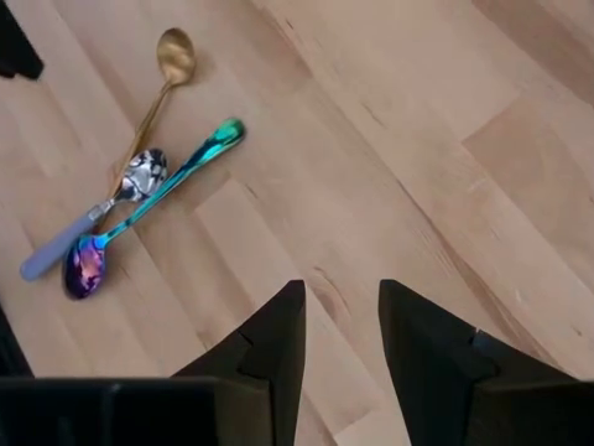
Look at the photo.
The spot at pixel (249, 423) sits 0.04 metres from the camera.
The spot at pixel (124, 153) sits 0.33 metres from the camera.
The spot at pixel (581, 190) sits 0.23 metres from the camera.
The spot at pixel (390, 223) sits 0.27 metres from the camera.
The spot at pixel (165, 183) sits 0.31 metres from the camera.
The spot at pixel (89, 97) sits 0.35 metres from the camera.
